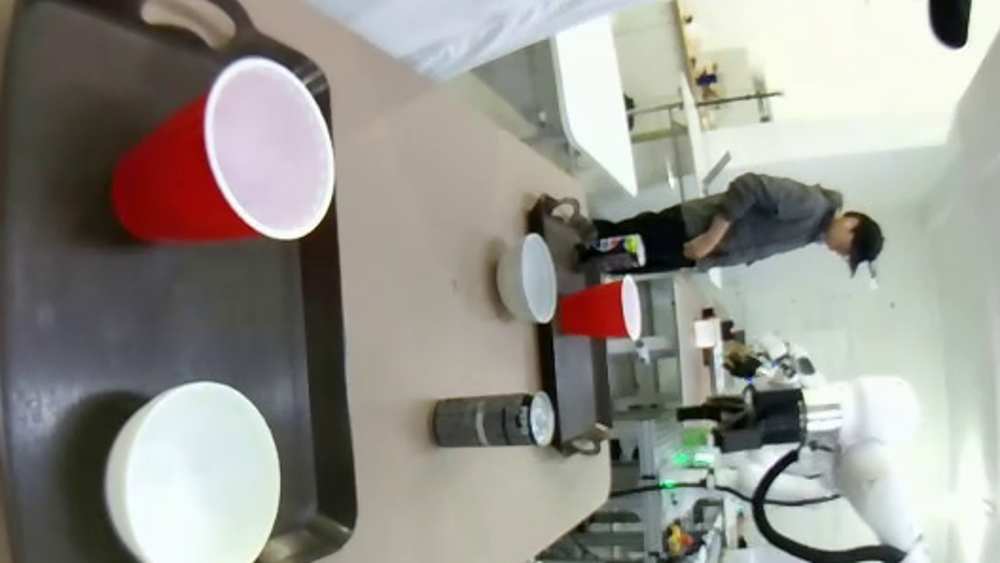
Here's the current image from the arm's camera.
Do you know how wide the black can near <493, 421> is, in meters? about 0.048 m
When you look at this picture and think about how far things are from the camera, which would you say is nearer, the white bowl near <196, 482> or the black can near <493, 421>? the white bowl
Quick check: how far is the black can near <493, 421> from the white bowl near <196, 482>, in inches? about 13.6 in
